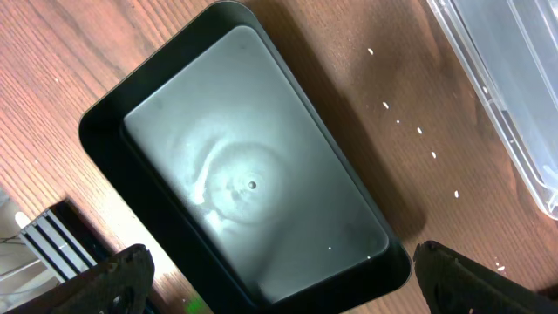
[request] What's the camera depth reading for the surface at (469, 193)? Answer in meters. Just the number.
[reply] 0.250
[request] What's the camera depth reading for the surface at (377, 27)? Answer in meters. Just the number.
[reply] 0.227
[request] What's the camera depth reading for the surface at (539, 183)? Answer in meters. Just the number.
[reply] 0.238
